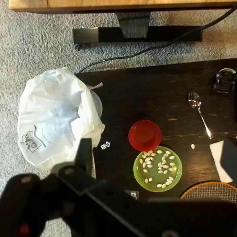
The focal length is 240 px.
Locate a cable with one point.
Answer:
(161,46)

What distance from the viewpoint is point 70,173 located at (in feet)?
0.374

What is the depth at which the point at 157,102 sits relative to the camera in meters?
0.910

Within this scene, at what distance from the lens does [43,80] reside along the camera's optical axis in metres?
0.612

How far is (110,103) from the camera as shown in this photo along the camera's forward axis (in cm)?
92.9

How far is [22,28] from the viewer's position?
1.273m

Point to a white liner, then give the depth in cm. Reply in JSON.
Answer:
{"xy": [57, 116], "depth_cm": 67.6}

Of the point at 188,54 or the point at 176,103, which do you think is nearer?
the point at 176,103

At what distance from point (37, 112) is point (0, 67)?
82.8 cm

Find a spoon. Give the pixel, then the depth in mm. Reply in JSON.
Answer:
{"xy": [200, 111], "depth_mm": 900}

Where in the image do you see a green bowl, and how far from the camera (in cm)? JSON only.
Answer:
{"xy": [155, 176], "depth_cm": 94.5}

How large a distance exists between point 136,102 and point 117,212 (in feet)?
2.767

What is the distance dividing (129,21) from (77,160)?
0.811m

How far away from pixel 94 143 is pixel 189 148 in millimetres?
427

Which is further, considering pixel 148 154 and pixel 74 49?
pixel 74 49

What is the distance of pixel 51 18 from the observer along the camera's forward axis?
1.251 metres

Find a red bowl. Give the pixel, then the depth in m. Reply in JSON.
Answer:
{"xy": [144, 135], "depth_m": 0.926}

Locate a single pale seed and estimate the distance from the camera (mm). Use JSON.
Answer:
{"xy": [192, 146], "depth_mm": 922}

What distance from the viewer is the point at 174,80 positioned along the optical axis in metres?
0.893

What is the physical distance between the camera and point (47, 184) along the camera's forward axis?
113 mm

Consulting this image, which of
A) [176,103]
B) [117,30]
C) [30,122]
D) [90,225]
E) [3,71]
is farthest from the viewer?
[3,71]

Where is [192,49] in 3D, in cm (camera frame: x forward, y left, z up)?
(124.9, -37.7, 35.5)

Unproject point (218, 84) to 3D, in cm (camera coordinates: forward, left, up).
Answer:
(86.1, -35.1, 12.0)
